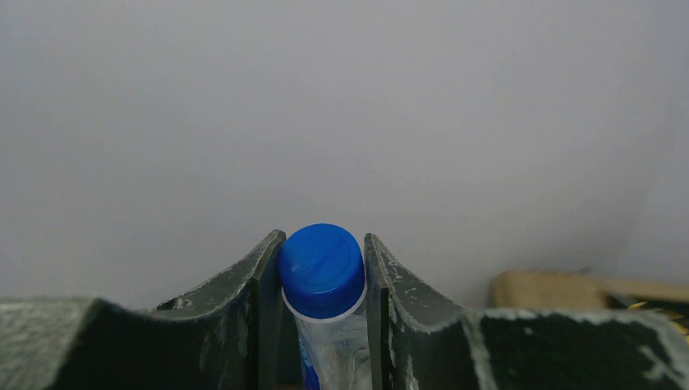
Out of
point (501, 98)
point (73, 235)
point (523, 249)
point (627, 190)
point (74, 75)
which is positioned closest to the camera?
point (74, 75)

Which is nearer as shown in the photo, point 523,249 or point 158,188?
point 158,188

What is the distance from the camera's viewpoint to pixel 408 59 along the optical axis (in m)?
0.418

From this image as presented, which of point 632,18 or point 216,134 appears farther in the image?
point 632,18

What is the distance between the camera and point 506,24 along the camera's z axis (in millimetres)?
447

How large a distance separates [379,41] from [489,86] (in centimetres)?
17.1

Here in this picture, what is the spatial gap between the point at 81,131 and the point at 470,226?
0.517 meters

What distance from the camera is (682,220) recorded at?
2.115 ft

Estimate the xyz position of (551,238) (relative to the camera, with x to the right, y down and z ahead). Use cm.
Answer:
(37.9, 8.0, 64.7)

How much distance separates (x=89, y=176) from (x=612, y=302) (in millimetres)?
709

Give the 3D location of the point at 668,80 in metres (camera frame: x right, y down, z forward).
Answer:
(0.537, -0.189, 0.587)

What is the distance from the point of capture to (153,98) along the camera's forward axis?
13.72 inches

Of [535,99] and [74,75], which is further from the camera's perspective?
[535,99]

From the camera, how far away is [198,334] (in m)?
0.053

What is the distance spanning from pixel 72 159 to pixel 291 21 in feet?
0.856

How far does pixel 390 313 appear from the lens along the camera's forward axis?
0.249 feet

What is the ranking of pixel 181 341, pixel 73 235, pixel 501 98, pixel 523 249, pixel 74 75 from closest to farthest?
pixel 181 341
pixel 74 75
pixel 73 235
pixel 501 98
pixel 523 249

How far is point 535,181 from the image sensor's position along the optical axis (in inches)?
22.50

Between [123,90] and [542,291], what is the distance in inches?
24.89

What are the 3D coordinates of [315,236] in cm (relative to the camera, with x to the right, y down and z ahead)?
(-1.0, 1.4, 12.5)

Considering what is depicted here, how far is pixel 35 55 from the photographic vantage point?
0.322 metres

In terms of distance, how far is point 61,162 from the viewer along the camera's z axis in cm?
34.8

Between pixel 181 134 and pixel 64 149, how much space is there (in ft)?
0.366
